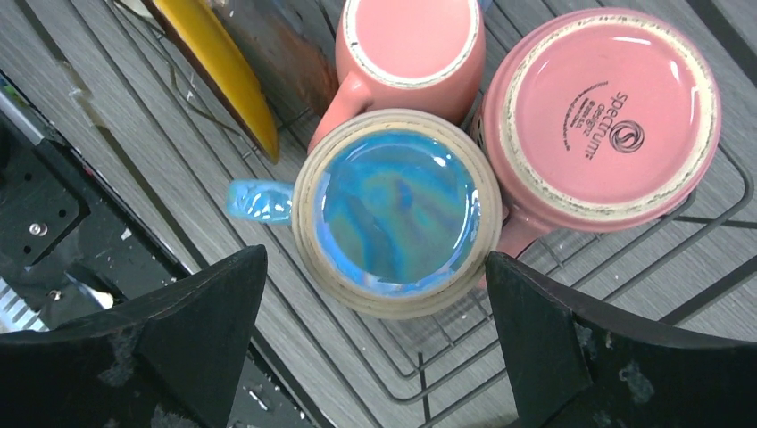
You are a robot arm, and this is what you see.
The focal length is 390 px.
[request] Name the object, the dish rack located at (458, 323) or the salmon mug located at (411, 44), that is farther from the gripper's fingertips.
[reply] The dish rack
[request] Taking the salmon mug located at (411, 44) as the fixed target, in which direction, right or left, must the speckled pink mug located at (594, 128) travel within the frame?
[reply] Left
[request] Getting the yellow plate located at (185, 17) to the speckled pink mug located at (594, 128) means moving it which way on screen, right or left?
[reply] Right
